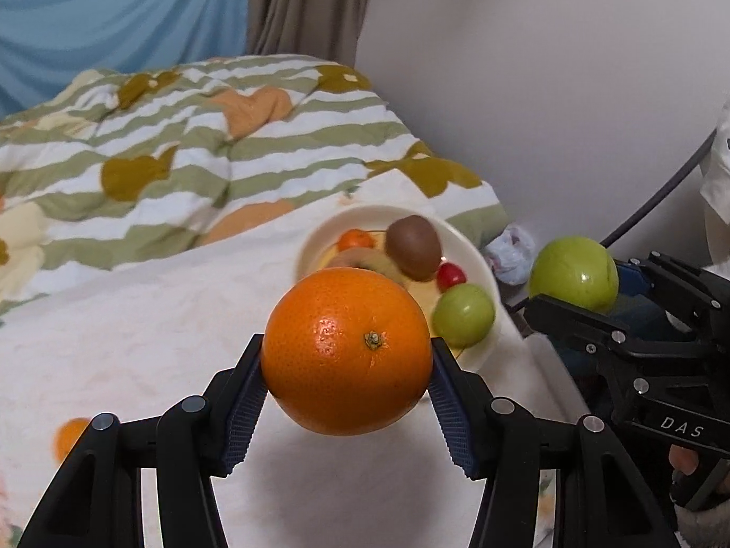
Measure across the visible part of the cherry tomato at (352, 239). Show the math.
Real span ≈ 3.3 cm
Edge pixels: (337, 241), (372, 237)
Span in the image = √((372 - 337)² + (241 - 237)²) = 35 px
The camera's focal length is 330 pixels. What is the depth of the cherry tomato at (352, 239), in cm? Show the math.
Depth = focal length · real span / span in the image = 330 · 3.3 / 35 = 31.1 cm
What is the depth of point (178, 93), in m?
0.755
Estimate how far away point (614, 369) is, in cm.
9.1
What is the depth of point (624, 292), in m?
0.138
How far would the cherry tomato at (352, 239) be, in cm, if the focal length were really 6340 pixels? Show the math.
Depth = focal length · real span / span in the image = 6340 · 3.3 / 35 = 597.8 cm
